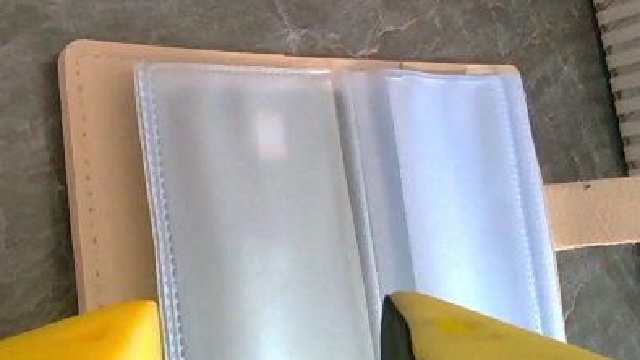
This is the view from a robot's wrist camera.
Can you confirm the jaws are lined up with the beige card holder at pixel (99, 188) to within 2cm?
No
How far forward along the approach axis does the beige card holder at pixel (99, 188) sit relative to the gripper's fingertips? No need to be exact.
0.03m in the pointing direction.
